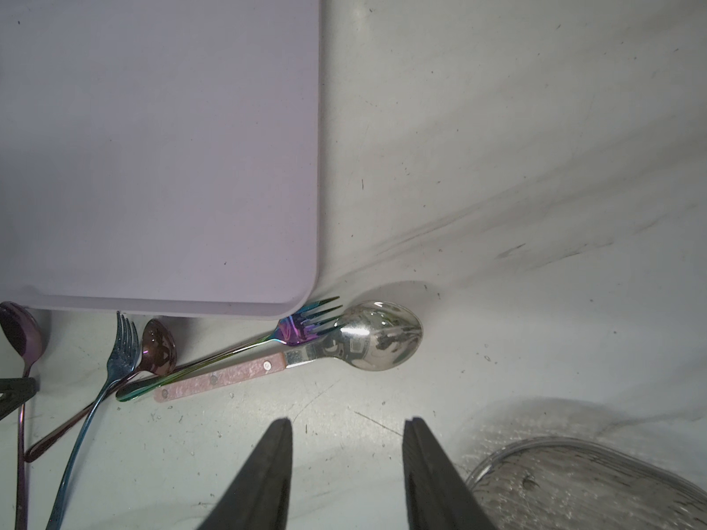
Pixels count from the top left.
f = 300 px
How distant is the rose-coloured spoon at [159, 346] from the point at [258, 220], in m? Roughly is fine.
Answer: 0.12 metres
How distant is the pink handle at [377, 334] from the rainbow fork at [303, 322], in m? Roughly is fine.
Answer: 0.06 metres
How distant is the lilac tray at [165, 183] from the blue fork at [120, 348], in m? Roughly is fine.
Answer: 0.13 metres
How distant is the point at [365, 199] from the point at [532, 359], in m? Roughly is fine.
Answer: 0.14 metres
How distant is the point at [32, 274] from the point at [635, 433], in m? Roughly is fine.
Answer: 0.46 metres
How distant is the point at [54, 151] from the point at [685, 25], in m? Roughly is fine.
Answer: 0.46 metres
